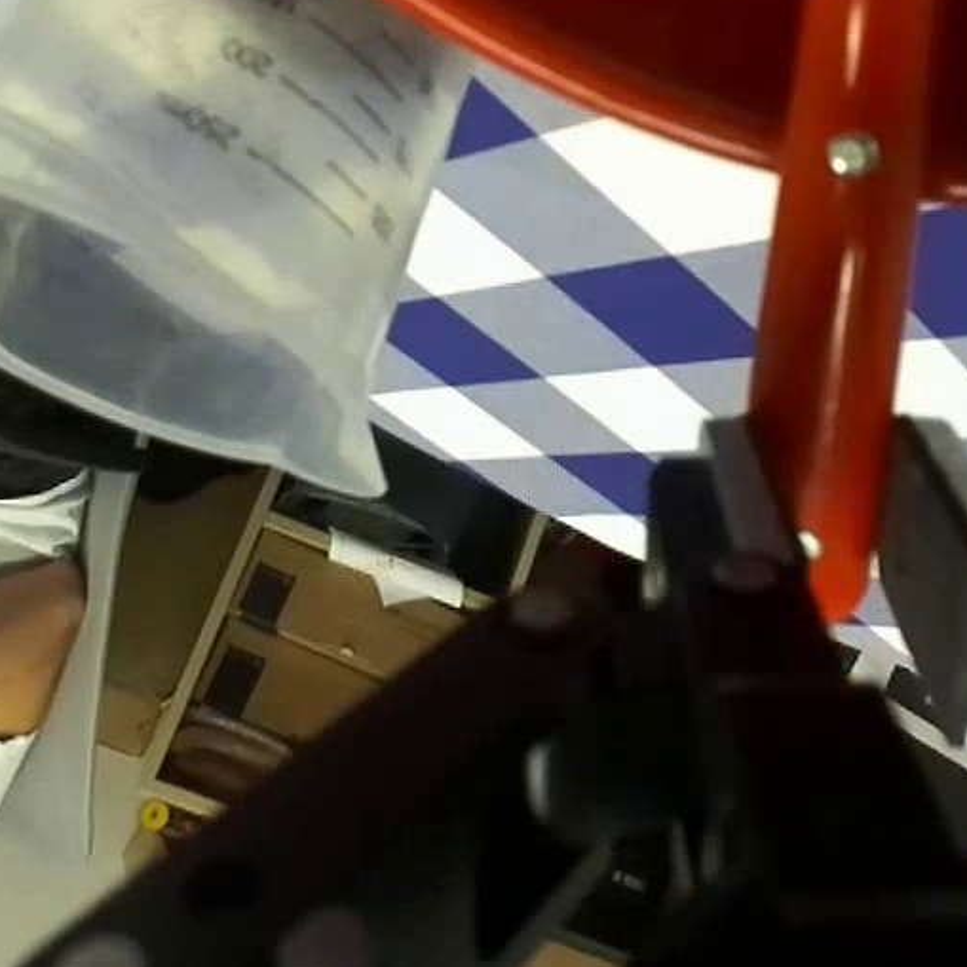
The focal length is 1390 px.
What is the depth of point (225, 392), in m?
0.236
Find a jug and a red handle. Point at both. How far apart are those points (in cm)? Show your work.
Jug: at (132, 189), depth ≈ 18.4 cm
Red handle: at (865, 56), depth ≈ 14.7 cm
Offset across the image ≈ 8.9 cm
Depth offset = 18.4 − 14.7 = 3.7 cm
Straight-line distance = √(offset across the image² + depth offset²) = √(8.9² + 3.7²) = 9.6 cm
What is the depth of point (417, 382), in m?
0.433
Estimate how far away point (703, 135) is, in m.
0.188
